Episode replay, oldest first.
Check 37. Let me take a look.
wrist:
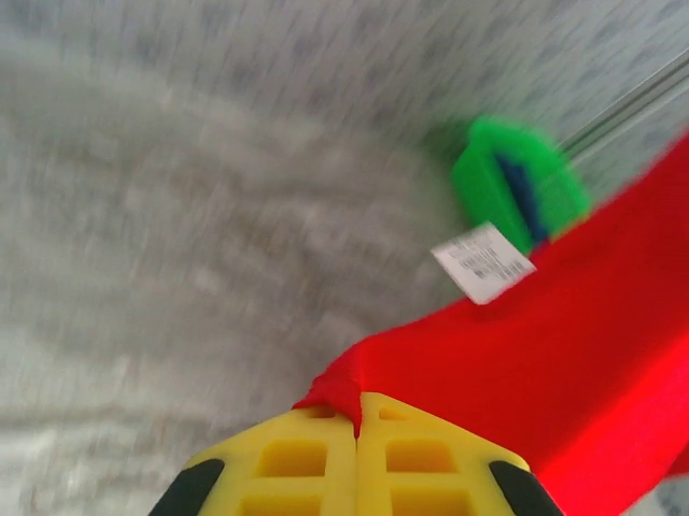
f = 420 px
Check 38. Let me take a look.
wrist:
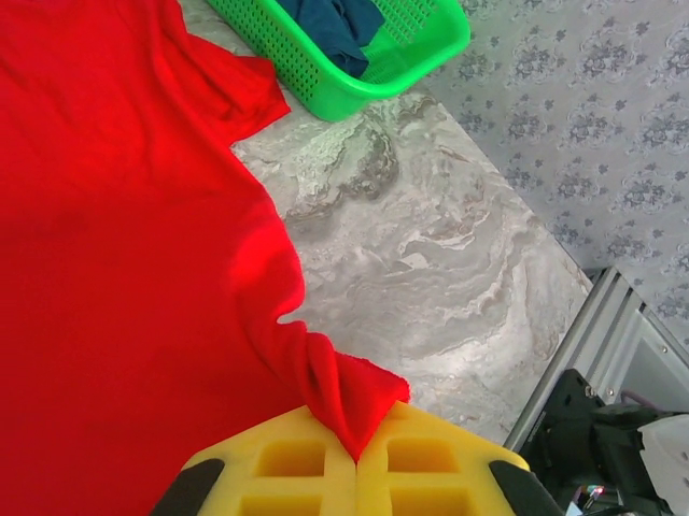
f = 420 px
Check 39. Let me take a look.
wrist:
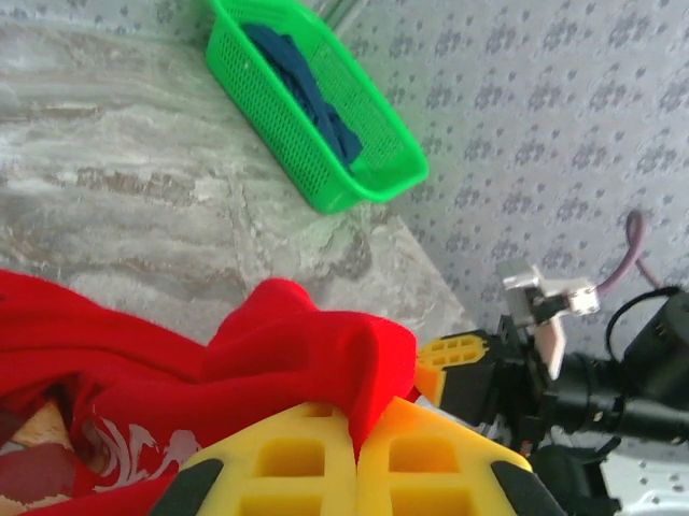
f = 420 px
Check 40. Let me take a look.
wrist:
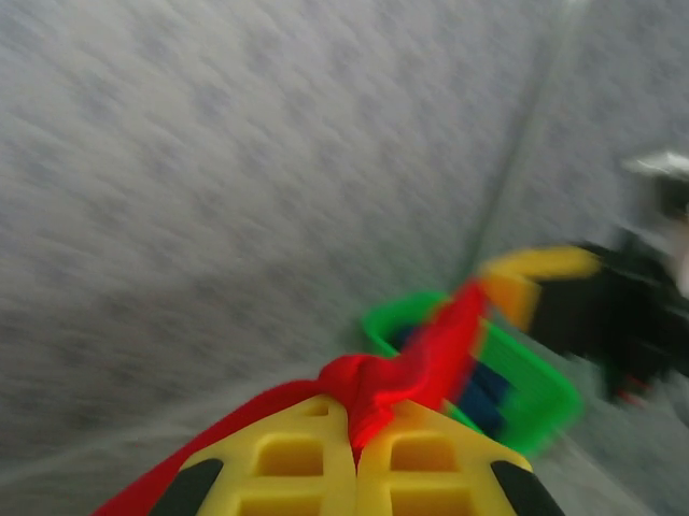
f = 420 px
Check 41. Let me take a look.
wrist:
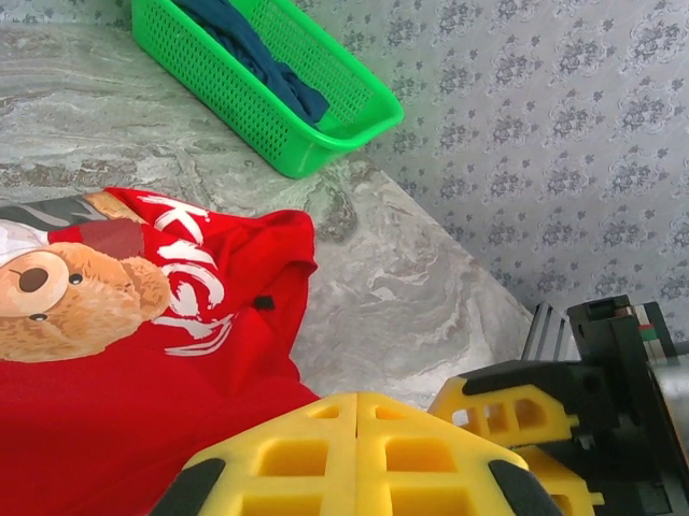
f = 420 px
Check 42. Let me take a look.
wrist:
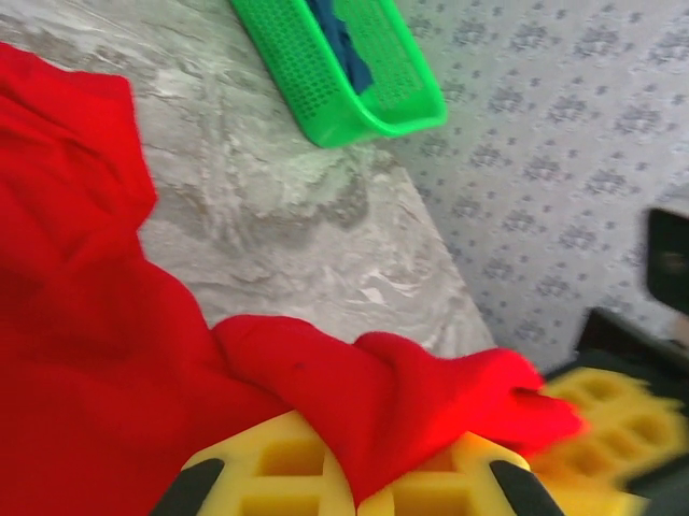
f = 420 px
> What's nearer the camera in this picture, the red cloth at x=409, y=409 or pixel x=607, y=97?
Of pixel x=607, y=97 and the red cloth at x=409, y=409, the one nearer the lens is the red cloth at x=409, y=409.
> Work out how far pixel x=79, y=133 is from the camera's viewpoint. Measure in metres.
The camera is separated from pixel x=79, y=133 by 0.276 m.
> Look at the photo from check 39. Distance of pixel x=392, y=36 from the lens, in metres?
From the lens, pixel x=392, y=36 is about 0.753 m away.
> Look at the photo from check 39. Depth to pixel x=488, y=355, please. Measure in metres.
Pixel x=488, y=355 sits 0.317 m from the camera.
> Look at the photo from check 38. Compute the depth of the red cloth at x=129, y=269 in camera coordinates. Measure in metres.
The distance between the lens and the red cloth at x=129, y=269 is 0.302 m.
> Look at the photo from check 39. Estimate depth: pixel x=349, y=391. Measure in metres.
From where the picture was taken, pixel x=349, y=391 is about 0.080 m away.
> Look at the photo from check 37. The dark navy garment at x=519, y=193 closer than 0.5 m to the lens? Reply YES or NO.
NO
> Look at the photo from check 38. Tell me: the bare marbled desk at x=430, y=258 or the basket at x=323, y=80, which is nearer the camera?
Out of the bare marbled desk at x=430, y=258 and the basket at x=323, y=80, closest to the camera is the basket.
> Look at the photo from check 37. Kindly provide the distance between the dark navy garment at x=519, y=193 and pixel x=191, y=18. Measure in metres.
Taking depth into account, the dark navy garment at x=519, y=193 and pixel x=191, y=18 are 0.546 m apart.
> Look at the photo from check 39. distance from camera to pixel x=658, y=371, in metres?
The z-distance from the camera to pixel x=658, y=371 is 0.269 m.
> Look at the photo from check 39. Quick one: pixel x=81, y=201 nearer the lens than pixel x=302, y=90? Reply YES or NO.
YES
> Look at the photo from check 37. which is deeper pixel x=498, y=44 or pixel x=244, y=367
Measured from the camera, the farther of pixel x=498, y=44 and pixel x=244, y=367 is pixel x=498, y=44.
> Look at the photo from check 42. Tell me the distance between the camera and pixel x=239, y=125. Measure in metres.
From where the picture was taken, pixel x=239, y=125 is about 0.428 m away.
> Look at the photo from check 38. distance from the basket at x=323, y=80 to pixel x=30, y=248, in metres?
The distance from the basket at x=323, y=80 to pixel x=30, y=248 is 0.291 m.
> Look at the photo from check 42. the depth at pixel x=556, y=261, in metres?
Pixel x=556, y=261 appears at a camera distance of 0.646 m.
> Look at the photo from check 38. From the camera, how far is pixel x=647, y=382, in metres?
The distance from the camera to pixel x=647, y=382 comes out to 0.570 m.
